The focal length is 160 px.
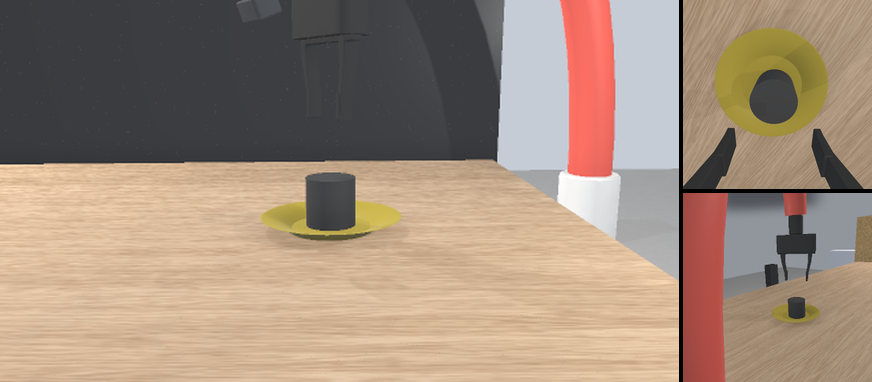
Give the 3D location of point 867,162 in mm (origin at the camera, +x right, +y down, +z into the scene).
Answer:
(171, 129, 303)

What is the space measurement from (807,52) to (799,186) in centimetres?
27.0

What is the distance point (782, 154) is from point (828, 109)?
12.1 centimetres

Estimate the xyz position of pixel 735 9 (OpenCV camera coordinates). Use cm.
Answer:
(-5.7, -11.5, 21.4)

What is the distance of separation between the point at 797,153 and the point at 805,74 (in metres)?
0.153

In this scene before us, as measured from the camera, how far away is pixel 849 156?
0.299 metres

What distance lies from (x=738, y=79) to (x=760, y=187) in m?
0.235

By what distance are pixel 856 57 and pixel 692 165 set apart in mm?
351

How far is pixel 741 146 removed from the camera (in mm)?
293

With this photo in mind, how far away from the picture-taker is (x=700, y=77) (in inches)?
9.75

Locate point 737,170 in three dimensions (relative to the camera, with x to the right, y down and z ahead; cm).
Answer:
(-7.9, 15.0, 31.3)

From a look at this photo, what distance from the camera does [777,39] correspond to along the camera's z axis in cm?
21.4

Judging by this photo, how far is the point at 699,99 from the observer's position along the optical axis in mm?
261

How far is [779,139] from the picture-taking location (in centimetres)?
28.7

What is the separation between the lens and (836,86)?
0.823 feet

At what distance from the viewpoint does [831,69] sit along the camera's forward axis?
0.792ft

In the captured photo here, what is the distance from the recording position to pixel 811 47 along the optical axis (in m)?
0.215
